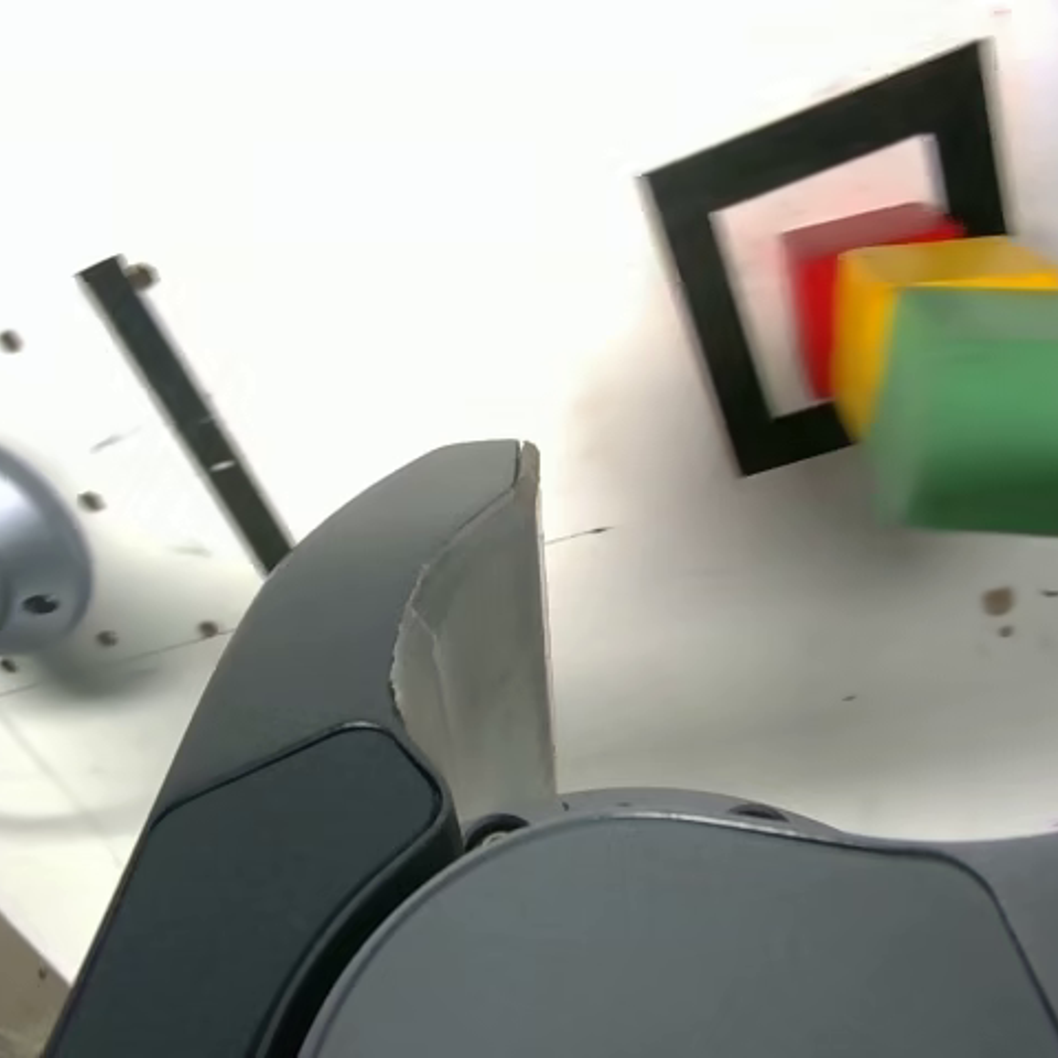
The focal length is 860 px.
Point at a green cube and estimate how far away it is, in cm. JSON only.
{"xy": [1023, 397], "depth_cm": 15.2}
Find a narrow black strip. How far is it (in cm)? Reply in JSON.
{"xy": [166, 375], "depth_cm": 31.1}
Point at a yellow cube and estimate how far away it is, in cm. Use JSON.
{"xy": [992, 263], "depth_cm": 19.1}
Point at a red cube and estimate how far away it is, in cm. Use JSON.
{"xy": [812, 247], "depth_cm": 23.7}
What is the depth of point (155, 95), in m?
0.264
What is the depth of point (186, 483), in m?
0.333
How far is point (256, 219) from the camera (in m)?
0.279
